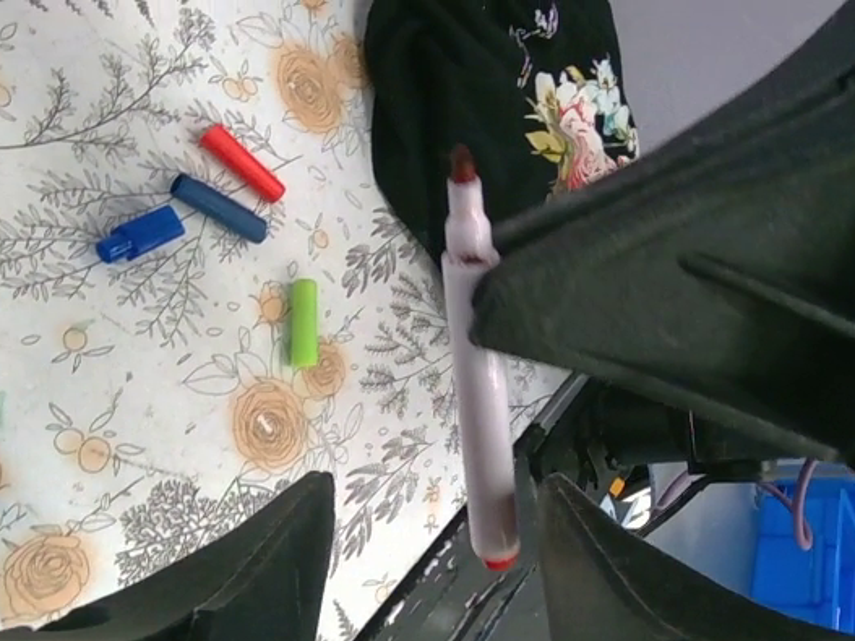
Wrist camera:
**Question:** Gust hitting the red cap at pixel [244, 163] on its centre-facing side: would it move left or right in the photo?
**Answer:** left

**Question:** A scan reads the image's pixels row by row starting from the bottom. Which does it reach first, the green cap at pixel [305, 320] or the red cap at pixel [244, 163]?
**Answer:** the green cap

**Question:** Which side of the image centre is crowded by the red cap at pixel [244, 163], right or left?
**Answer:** left

